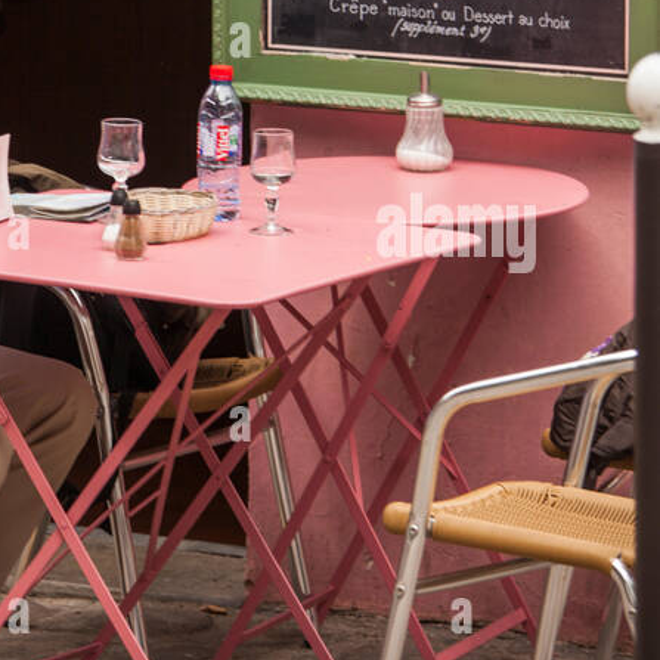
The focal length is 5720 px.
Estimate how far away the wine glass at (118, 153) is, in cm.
1037.5
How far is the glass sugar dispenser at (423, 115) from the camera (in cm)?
1126.6
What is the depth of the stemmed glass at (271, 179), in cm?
1057.8
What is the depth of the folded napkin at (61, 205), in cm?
1063.3
